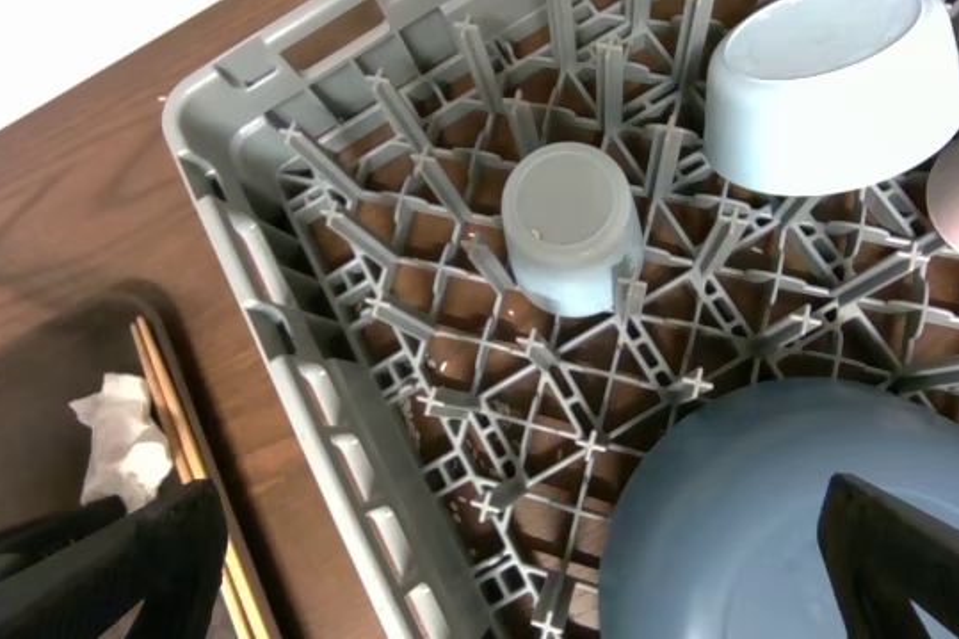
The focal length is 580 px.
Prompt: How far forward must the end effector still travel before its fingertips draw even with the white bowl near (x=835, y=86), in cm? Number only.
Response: 17.9

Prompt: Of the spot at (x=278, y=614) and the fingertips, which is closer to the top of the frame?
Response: The fingertips.

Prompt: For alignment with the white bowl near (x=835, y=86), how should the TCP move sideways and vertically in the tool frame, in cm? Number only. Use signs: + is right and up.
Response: (+12.4, +6.0)

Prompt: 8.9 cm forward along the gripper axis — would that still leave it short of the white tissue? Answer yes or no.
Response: Yes.

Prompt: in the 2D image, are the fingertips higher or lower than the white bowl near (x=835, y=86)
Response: Lower.

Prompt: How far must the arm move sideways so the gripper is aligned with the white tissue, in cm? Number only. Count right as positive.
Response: -24.9

